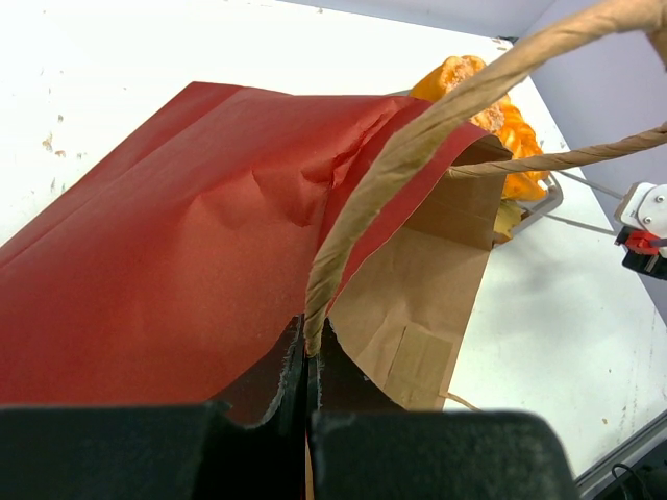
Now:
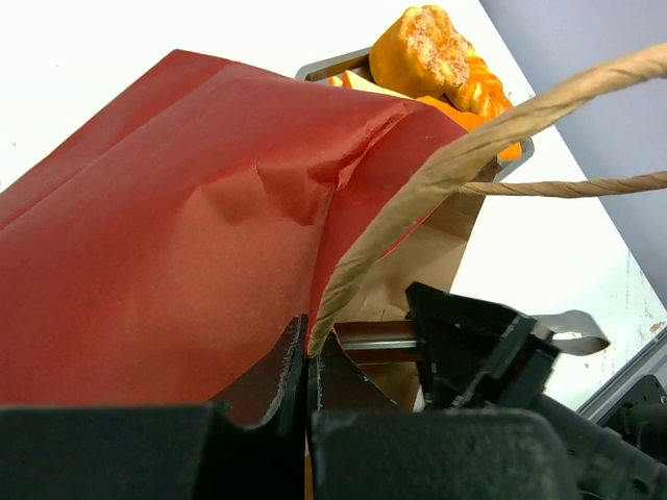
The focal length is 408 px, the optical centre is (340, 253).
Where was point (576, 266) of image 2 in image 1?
[599, 318]
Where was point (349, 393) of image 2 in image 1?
on the gripper
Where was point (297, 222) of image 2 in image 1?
moved
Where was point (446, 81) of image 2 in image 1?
[480, 128]
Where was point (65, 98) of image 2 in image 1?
[128, 117]
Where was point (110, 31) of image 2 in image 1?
[174, 61]
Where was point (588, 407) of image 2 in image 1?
[603, 466]
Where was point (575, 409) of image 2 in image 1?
[589, 466]
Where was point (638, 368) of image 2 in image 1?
[659, 430]
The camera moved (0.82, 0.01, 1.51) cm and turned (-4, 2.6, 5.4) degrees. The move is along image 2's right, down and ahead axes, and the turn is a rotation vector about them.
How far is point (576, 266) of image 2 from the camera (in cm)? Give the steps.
In image 1: (599, 318)
Lens distortion: small
Corrected for the turn = (599, 318) rotated by (4, -2.6, -5.4) degrees = (576, 265)
Shift in y = 265 − 266 = -1 px, too small to triangulate
Depth ≈ 59.9 cm
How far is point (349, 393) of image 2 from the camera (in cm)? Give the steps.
In image 1: it moves with the camera, so can't triangulate
Depth ≈ 8.2 cm
